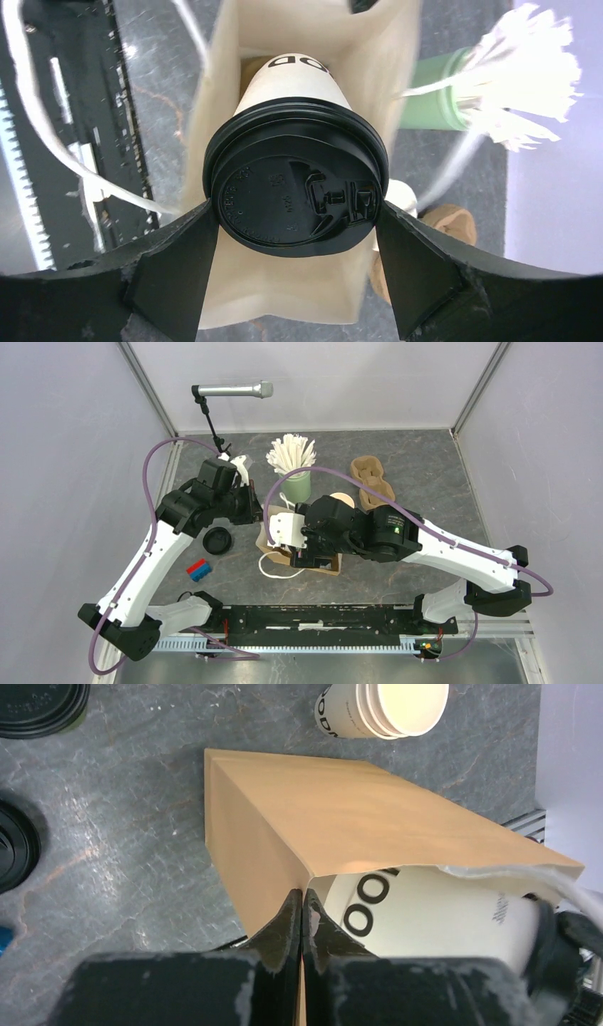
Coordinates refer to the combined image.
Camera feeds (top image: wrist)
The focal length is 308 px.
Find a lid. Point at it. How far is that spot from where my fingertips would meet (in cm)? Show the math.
Where the fingertips would meet: pixel (296, 207), depth ≈ 15.0 cm
Lid: pixel (296, 189), depth ≈ 13.3 cm
Ahead = object depth − fingertip depth = 13.3 − 15.0 = -1.7 cm
Right of the fingertips ≈ 0.0 cm
Down from the fingertips ≈ -0.9 cm
Distance = √(ahead² + right² + down²) = √((-1.7)² + 0.0² + (-0.9)²) = 1.9 cm
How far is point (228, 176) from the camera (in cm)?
12.7
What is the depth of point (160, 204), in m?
0.404
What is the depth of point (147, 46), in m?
0.372
